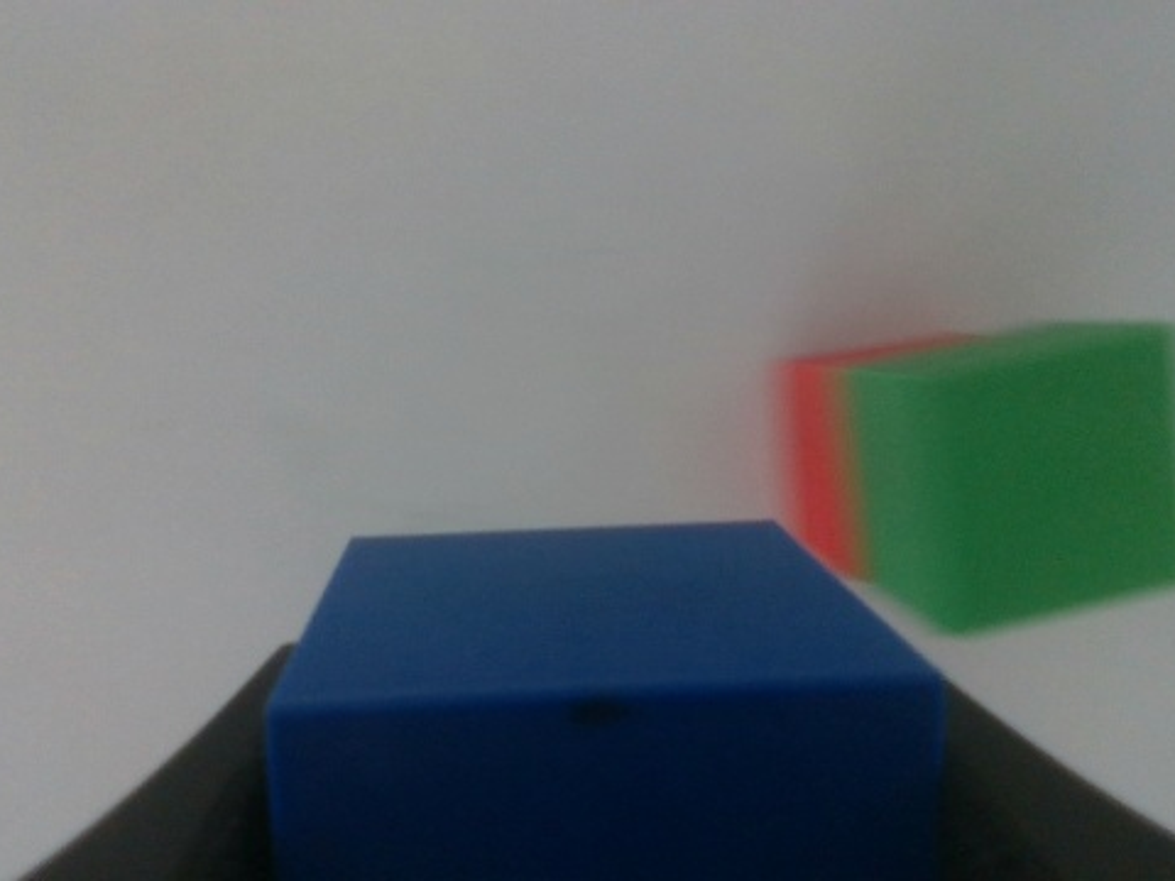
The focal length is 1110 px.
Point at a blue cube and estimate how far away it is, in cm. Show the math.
Position in the image: (618, 701)
Endpoints: (270, 702), (941, 702)
Apparent span = 941 − 270 = 671 px
Real span ≈ 5.8 cm
Distance from the camera = focal length × real span ÷ apparent span = 1110 × 5.8 ÷ 671 = 9.6 cm
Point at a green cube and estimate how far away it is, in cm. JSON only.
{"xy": [1019, 431], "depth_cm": 20.7}
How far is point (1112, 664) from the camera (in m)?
0.31
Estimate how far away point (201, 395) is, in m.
0.29
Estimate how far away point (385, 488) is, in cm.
29.5
